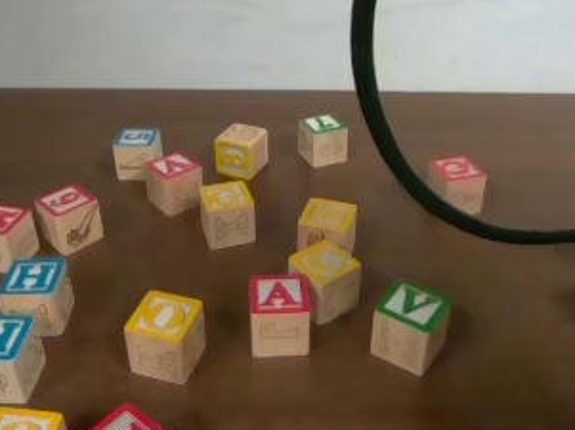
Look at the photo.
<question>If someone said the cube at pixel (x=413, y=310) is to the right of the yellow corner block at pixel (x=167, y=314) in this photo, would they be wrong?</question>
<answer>no</answer>
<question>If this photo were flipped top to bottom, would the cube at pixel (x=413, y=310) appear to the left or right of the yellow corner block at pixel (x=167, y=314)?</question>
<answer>right</answer>
